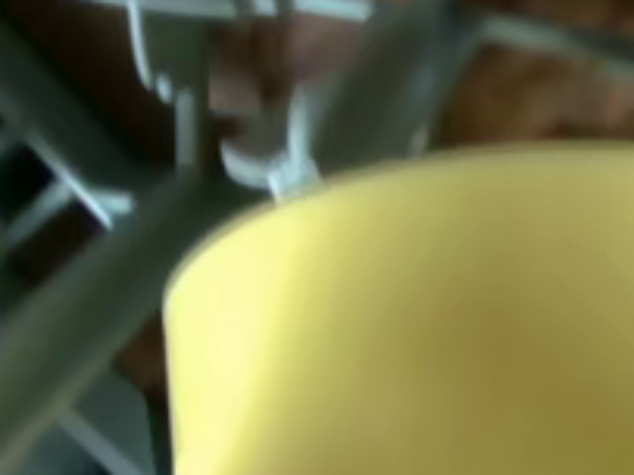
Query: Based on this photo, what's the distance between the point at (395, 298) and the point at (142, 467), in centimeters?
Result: roughly 13.5 cm
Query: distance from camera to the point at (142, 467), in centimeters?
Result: 20.1 cm.
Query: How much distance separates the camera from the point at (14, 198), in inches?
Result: Roughly 7.3 in from the viewpoint.
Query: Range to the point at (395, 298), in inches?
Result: 3.1 in or so.
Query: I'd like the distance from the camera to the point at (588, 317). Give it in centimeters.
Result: Roughly 7.4 cm from the viewpoint.
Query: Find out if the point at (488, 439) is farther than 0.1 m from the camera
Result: no
